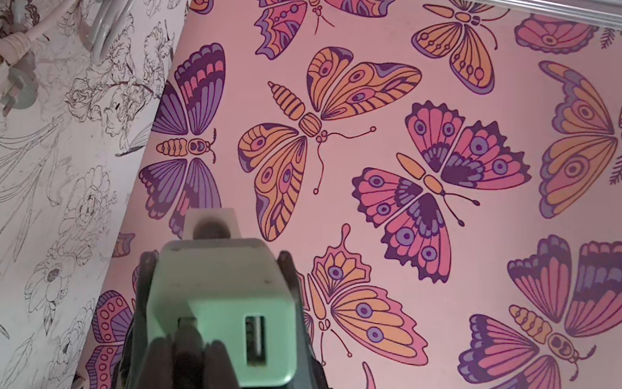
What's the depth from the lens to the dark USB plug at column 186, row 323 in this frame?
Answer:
roughly 106 mm
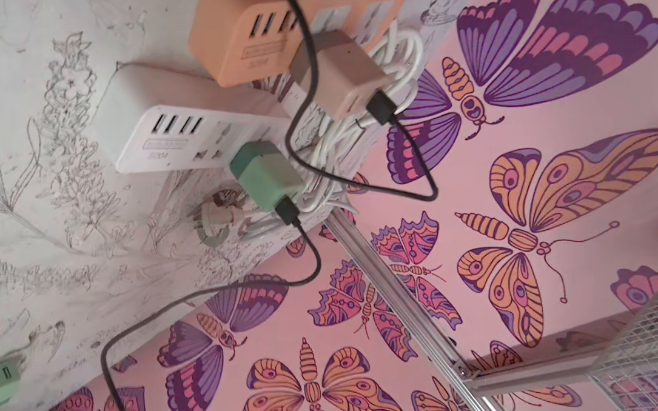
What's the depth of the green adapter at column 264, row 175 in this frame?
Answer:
roughly 297 mm
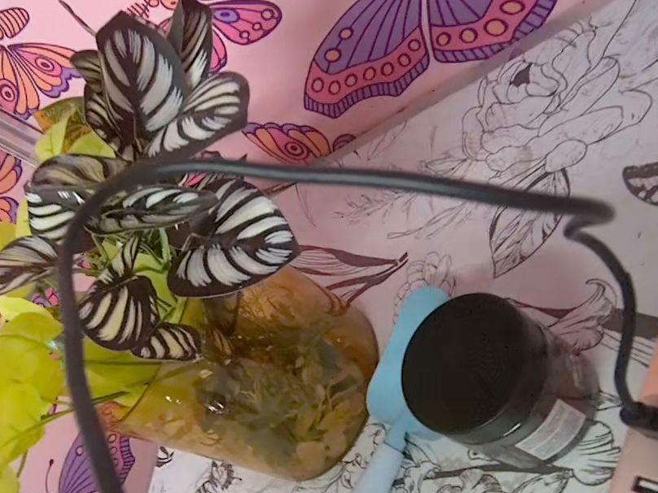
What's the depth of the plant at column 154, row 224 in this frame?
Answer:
roughly 231 mm
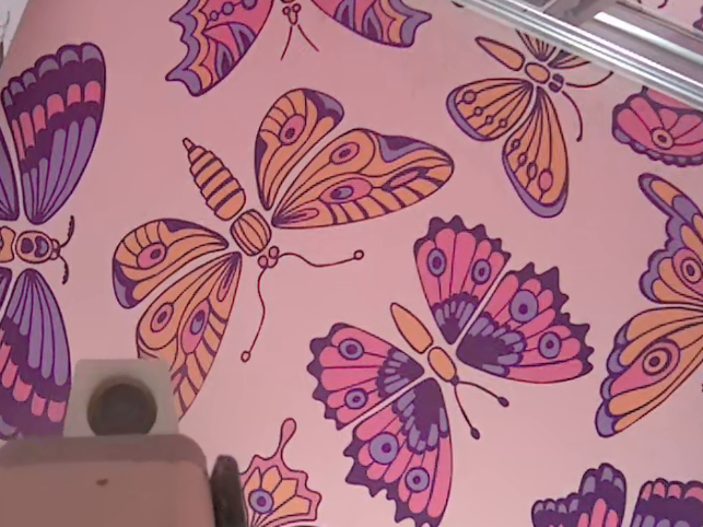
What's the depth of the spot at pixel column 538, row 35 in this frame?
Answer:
roughly 693 mm
